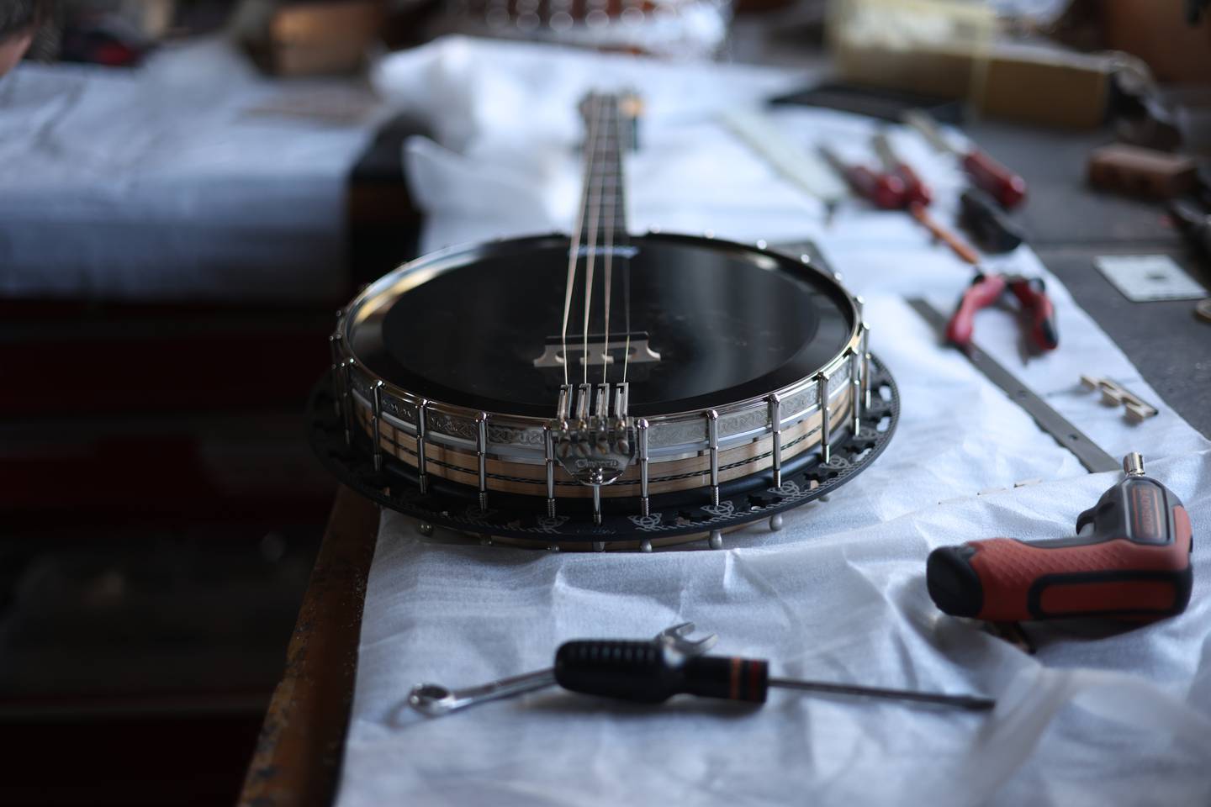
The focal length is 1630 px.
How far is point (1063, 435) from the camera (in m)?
0.92
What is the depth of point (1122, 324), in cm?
106.2
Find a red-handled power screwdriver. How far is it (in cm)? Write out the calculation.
Location: (1078, 567)
Opposite edges: (930, 595), (1192, 537)
Apparent span = sqrt((1192 - 930)^2 + (595 - 537)^2) = 268 px
Actual span ≈ 11.7 cm
Distance from the camera = focal length * actual span / apparent span = 1630 * 11.7 / 268 = 71.2 cm
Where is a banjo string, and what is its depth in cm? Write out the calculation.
Location: (579, 230)
Opposite edges: (564, 385), (591, 99)
Apparent span = sqrt((591 - 564)^2 + (385 - 99)^2) = 287 px
Actual span ≈ 17.5 cm
Distance from the camera = focal length * actual span / apparent span = 1630 * 17.5 / 287 = 99.4 cm
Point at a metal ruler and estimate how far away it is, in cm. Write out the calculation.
Location: (1027, 399)
Opposite edges: (908, 300), (1117, 470)
Apparent span = sqrt((1117 - 908)^2 + (470 - 300)^2) = 269 px
Actual span ≈ 15.5 cm
Distance from the camera = focal length * actual span / apparent span = 1630 * 15.5 / 269 = 93.9 cm
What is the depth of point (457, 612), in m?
0.76
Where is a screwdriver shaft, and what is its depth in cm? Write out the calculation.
Location: (888, 694)
Opposite edges: (769, 683), (994, 704)
Apparent span = sqrt((994 - 769)^2 + (704 - 683)^2) = 226 px
Actual span ≈ 9.6 cm
Distance from the camera = focal length * actual span / apparent span = 1630 * 9.6 / 226 = 69.2 cm
